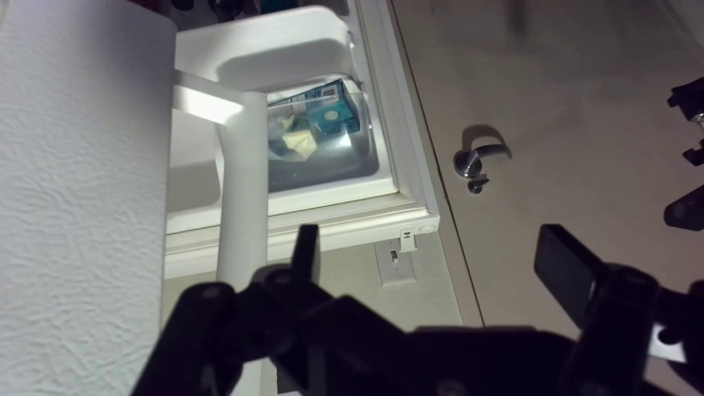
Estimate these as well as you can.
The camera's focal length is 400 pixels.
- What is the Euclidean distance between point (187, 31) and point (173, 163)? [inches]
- roughly 9 in
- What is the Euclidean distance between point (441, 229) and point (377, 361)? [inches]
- roughly 34 in
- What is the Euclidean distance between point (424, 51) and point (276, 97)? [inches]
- roughly 28 in
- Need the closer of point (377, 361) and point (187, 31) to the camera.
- point (377, 361)
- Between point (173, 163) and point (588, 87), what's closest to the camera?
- point (173, 163)
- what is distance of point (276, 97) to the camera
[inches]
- roughly 23 in
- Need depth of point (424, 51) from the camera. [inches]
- roughly 46 in
